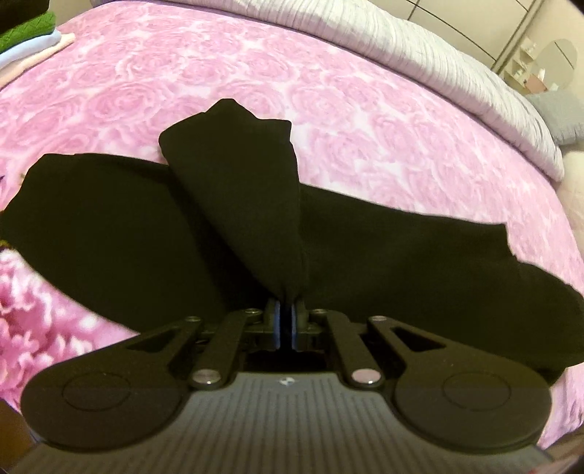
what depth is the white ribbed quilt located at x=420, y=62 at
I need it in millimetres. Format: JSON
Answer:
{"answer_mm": 625}
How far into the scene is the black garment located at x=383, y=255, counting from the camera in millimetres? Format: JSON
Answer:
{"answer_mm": 248}
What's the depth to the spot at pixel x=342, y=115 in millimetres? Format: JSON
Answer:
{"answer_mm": 439}
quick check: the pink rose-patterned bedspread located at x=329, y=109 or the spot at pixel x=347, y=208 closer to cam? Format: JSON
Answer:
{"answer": "spot at pixel x=347, y=208"}
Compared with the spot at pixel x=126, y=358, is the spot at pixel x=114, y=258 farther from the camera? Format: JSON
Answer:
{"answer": true}
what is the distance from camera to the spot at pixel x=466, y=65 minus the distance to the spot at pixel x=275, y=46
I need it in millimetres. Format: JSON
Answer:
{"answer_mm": 112}
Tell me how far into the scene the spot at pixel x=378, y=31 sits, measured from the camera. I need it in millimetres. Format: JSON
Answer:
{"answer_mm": 605}
